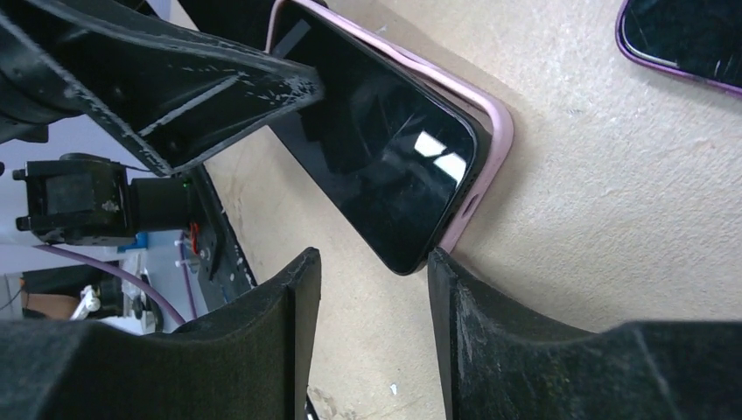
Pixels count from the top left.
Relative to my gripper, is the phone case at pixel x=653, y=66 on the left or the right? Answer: right
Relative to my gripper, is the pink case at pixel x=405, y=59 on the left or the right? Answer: right
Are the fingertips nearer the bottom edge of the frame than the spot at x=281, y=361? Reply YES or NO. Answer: NO
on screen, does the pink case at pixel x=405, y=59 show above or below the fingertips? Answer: above
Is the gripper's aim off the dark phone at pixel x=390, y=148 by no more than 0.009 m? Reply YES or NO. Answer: NO
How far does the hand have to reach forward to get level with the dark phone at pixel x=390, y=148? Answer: 4.2 cm
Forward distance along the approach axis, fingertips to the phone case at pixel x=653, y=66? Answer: 0.6 cm
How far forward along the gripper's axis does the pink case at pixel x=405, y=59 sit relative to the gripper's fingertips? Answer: 7.1 cm
